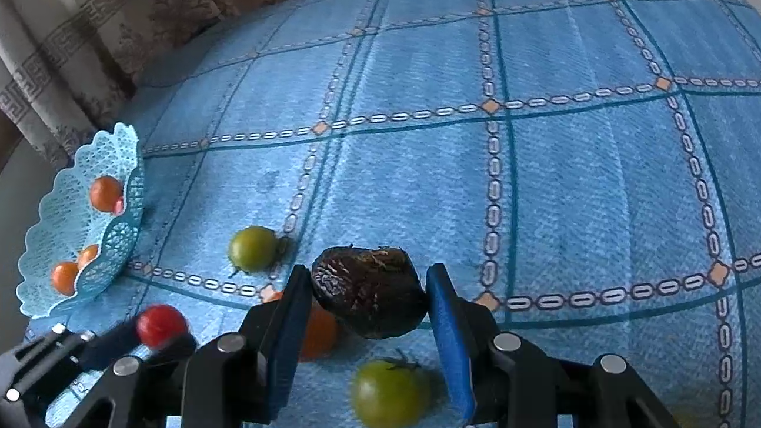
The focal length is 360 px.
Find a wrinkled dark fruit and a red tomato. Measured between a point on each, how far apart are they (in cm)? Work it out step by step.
Wrinkled dark fruit: pixel (373, 291), depth ≈ 10.5 cm
Red tomato: pixel (161, 323), depth ≈ 15.6 cm
Offset across the image ≈ 11.6 cm
Depth offset = 15.6 − 10.5 = 5.1 cm
Distance = √(offset across the image² + depth offset²) = √(11.6² + 5.1²) = 12.7 cm
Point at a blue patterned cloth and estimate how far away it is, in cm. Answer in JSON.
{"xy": [618, 163], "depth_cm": 16.9}
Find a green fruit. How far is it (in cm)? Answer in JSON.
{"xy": [390, 397], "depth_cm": 12.6}
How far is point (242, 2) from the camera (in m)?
0.700
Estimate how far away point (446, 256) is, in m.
0.183
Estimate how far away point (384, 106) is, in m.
0.263
